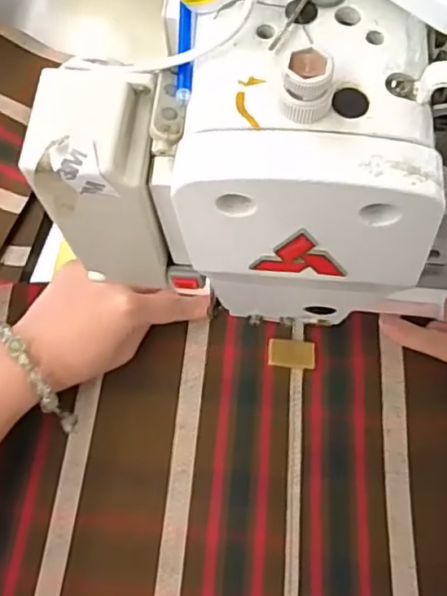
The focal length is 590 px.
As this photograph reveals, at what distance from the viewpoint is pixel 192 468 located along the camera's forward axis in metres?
0.409

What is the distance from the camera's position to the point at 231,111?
197 mm

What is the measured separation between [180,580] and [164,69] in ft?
0.993

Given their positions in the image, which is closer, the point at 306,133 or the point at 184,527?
the point at 306,133

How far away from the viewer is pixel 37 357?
0.386m

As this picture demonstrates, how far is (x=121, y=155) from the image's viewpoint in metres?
0.205

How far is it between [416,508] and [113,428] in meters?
0.196

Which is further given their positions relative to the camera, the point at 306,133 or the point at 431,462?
the point at 431,462

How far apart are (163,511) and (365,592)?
0.125 m

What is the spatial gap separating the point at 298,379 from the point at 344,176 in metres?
0.255

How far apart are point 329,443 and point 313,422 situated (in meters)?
0.015

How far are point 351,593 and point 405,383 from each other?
124mm

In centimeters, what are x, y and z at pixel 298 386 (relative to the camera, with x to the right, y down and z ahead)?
(5.1, 5.3, 42.4)

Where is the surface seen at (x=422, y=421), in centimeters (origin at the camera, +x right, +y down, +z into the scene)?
(13.0, 7.4, 41.8)

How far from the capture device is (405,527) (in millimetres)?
403

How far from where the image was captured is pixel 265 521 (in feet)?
1.313

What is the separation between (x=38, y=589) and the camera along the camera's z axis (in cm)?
39.7

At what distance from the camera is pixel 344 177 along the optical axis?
0.188m

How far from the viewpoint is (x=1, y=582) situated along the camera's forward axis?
40.0 cm

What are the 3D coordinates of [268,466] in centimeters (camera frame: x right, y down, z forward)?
(2.8, 9.9, 40.9)
